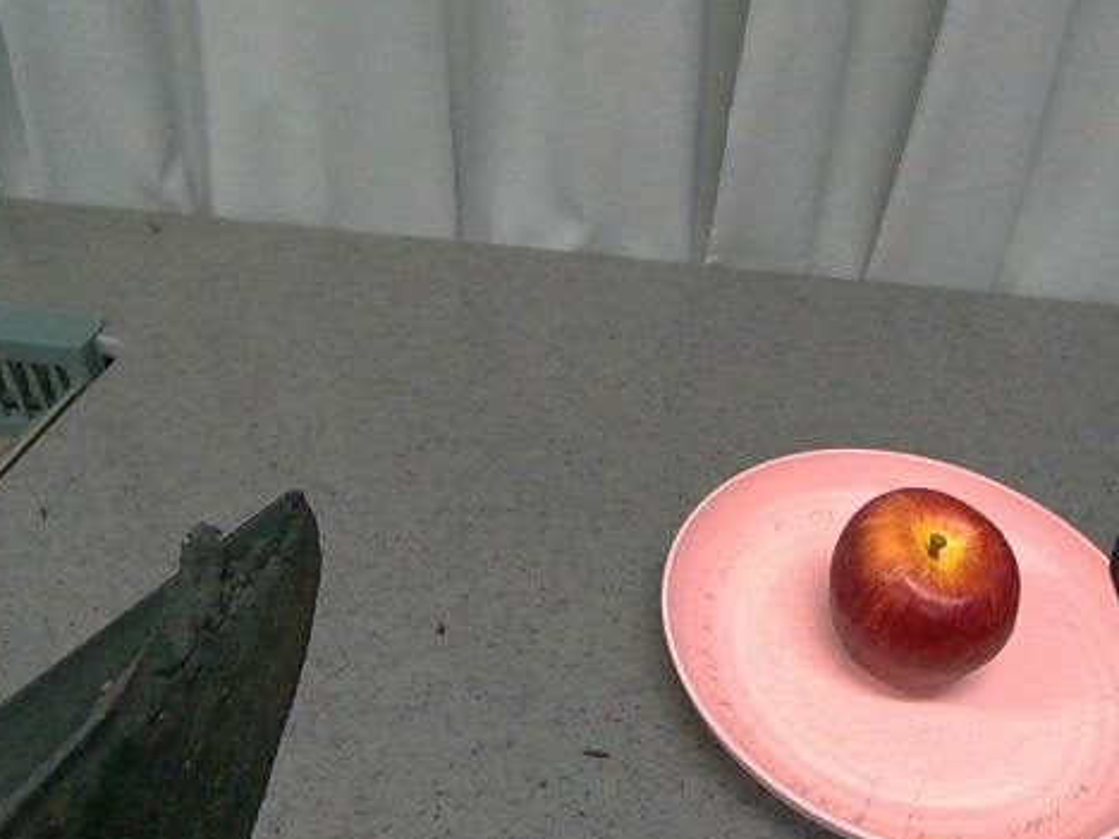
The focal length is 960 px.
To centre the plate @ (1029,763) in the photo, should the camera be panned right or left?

right

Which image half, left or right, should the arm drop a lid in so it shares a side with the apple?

right

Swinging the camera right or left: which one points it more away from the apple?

left

